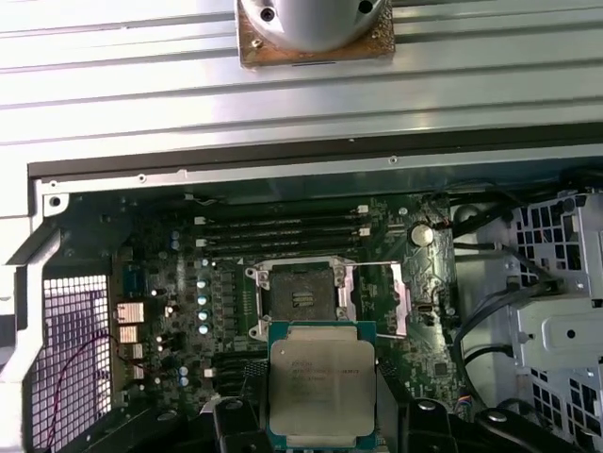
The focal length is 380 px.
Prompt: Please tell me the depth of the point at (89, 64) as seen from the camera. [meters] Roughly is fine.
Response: 0.39

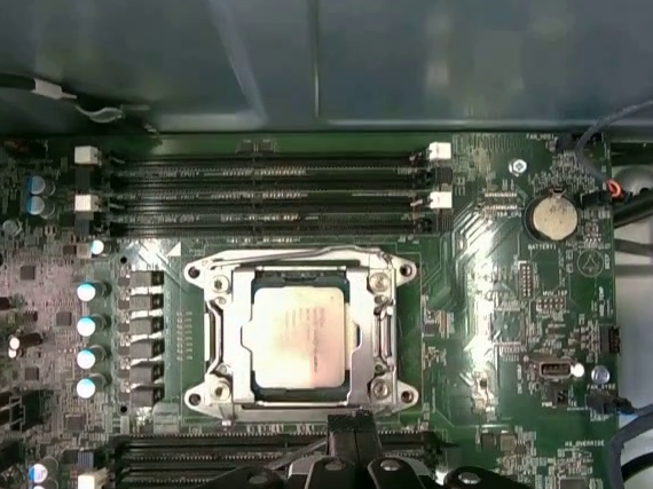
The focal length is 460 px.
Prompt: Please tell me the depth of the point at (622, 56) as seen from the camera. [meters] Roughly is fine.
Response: 0.14

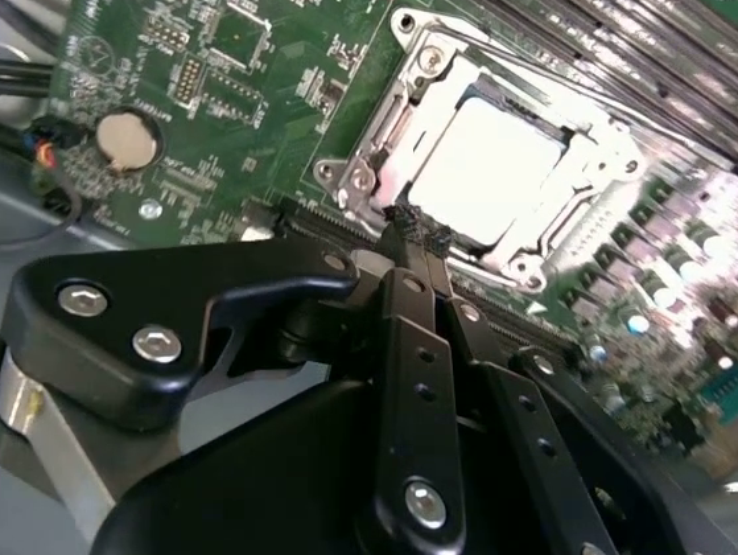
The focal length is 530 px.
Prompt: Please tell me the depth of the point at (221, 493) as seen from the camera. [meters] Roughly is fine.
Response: 0.06

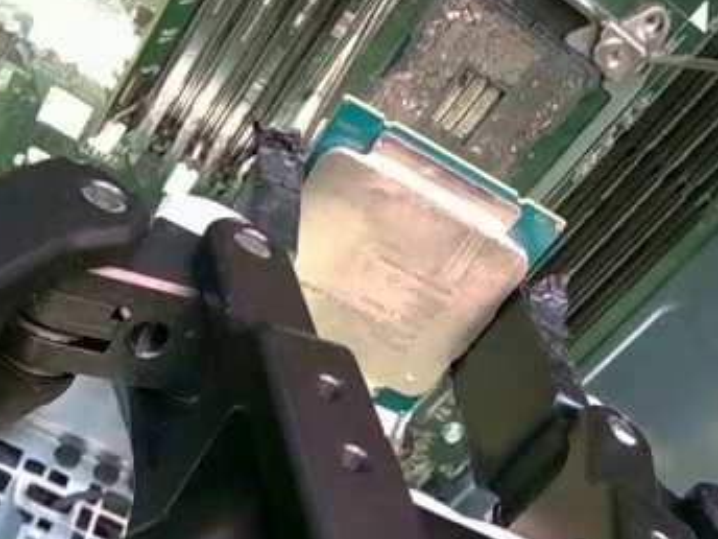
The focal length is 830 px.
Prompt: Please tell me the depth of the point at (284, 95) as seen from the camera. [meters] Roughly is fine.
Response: 0.24

